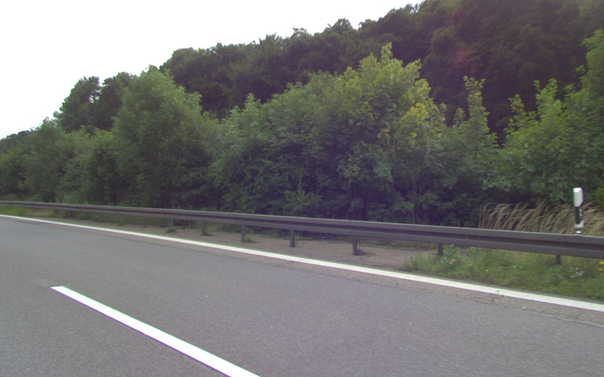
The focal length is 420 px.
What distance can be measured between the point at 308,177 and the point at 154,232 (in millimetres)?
5439

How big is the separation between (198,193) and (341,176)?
656 cm

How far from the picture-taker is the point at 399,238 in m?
7.83

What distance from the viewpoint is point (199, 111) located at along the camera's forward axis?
20.2 meters

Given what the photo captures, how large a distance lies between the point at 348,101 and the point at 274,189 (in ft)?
13.6

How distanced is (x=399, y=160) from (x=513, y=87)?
5178cm

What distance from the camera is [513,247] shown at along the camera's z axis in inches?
250

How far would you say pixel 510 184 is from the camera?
1141 centimetres

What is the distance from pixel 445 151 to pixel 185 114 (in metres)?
11.3

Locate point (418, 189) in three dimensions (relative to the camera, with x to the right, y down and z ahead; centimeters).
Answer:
(403, 5, 1431)

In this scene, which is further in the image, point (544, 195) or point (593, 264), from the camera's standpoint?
point (544, 195)

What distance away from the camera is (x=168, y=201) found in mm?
20146

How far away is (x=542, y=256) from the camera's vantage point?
21.5 feet

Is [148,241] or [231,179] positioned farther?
[231,179]

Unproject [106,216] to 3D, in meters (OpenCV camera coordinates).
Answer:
(-8.95, 1.23, 20.44)

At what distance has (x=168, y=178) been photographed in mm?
17914

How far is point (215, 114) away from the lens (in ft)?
62.2

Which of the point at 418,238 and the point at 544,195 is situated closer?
the point at 418,238

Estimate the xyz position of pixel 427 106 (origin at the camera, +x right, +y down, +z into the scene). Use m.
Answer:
(4.43, -2.82, 14.66)

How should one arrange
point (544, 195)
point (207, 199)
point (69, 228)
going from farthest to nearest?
1. point (207, 199)
2. point (69, 228)
3. point (544, 195)

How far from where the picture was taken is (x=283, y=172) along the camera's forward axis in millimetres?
14839

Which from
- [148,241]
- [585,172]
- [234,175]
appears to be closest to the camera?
[585,172]

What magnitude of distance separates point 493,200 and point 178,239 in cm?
954
